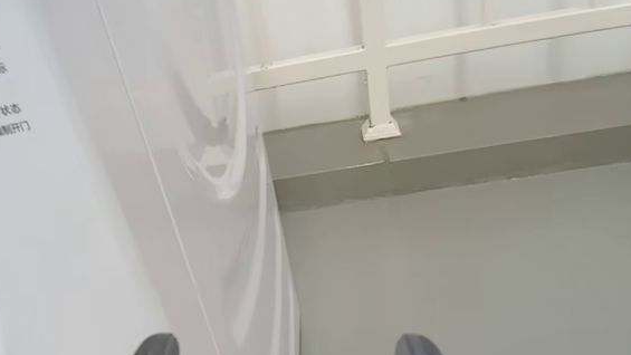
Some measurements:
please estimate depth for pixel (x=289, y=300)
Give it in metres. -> 0.641 m
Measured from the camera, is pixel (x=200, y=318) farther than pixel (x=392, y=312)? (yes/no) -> no
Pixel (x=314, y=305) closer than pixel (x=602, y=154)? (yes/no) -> yes
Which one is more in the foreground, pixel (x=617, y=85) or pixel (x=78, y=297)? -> pixel (x=78, y=297)
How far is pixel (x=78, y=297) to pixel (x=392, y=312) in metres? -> 0.571 m
